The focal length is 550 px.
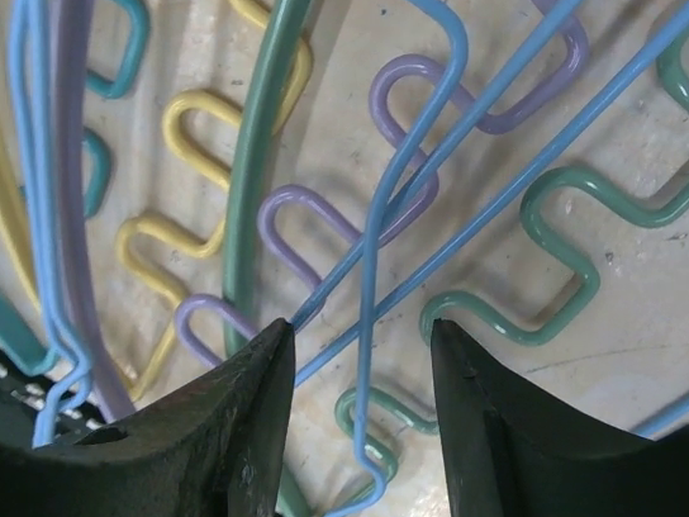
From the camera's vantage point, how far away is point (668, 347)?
151 millimetres

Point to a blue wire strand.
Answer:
(364, 376)

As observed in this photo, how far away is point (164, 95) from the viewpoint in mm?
173

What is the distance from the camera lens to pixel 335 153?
0.162 m

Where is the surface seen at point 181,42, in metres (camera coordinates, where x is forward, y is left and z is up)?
(0.164, 0.048, 0.064)

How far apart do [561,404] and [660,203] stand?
80 millimetres

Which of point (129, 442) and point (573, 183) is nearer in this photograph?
point (129, 442)

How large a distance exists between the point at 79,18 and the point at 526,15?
4.57 inches

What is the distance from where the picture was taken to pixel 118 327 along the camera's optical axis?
0.213 m

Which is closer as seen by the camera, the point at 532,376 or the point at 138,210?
the point at 532,376

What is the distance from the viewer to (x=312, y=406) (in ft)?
0.649

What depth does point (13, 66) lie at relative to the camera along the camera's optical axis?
0.511ft

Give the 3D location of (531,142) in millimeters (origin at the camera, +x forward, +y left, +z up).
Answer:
(143, -50, 31)

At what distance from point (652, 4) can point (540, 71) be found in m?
0.029

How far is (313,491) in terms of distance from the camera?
21.2 cm

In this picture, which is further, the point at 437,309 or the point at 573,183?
the point at 437,309

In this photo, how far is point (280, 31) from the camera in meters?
0.143

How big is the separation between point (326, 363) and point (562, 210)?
9.3 cm
